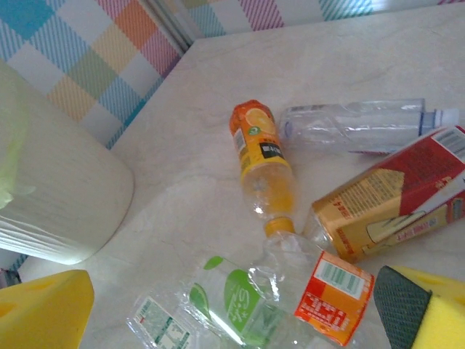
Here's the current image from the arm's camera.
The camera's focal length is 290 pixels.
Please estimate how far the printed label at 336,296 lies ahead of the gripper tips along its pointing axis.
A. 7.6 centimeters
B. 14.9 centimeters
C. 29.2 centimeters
A. 7.6 centimeters

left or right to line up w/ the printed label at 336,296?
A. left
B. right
B. right

